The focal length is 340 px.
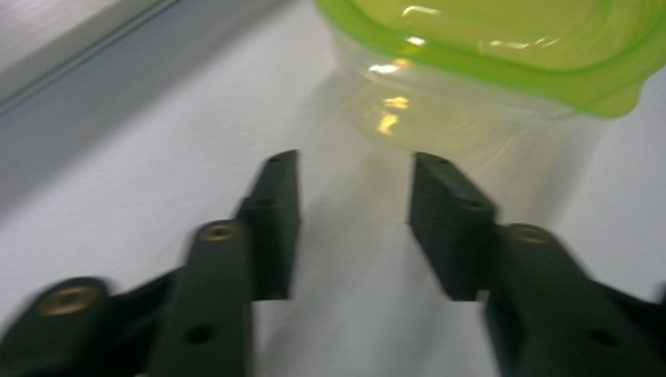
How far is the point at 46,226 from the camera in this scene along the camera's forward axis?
0.119 m

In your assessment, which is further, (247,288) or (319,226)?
(319,226)

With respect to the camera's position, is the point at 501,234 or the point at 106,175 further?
the point at 106,175

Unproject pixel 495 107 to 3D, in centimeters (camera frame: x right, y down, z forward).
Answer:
(6.6, -3.3, 13.8)

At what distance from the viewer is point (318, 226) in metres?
0.123

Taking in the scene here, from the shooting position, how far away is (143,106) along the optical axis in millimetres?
141

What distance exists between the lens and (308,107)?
14.4cm

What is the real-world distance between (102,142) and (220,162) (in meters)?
0.048

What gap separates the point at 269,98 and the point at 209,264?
0.095 metres

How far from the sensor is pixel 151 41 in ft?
0.511

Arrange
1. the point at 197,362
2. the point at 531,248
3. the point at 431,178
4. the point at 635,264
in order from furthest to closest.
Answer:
the point at 635,264, the point at 431,178, the point at 531,248, the point at 197,362

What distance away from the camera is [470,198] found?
0.078 meters

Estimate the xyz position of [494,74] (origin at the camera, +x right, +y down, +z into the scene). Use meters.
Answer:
(0.062, -0.044, 0.131)

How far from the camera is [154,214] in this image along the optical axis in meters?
0.123

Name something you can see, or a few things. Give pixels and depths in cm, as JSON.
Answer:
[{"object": "tub", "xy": [479, 71], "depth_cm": 13.1}]

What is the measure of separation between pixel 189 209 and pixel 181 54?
0.251 ft

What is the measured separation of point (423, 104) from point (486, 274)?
3.36 inches

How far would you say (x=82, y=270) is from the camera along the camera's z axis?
0.113 metres
